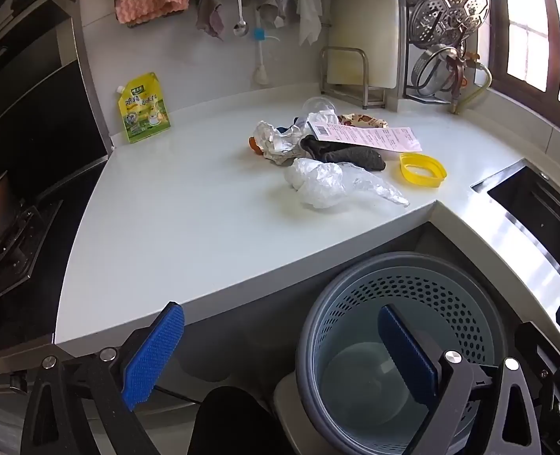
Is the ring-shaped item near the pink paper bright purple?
No, the ring-shaped item near the pink paper is yellow.
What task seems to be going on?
Clearing items off a kitchen counter
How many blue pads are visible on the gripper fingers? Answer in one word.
Two
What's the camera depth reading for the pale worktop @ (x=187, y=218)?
272 millimetres
